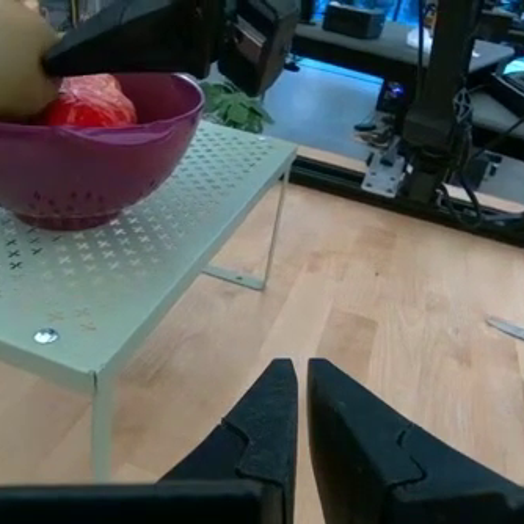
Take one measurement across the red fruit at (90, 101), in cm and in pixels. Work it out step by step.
Real size ≈ 3.8 cm
Opposite edges: (54, 101), (131, 101)
Apparent size = 131 − 54 = 77 px
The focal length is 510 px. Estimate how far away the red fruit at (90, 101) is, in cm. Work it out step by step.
Depth = focal length × real size ÷ apparent size = 510 × 3.8 ÷ 77 = 25.2 cm
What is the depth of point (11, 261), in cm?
24.6
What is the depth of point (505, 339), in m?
0.525
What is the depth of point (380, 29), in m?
1.193
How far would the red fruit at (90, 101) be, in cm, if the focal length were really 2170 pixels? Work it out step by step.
Depth = focal length × real size ÷ apparent size = 2170 × 3.8 ÷ 77 = 107.1 cm
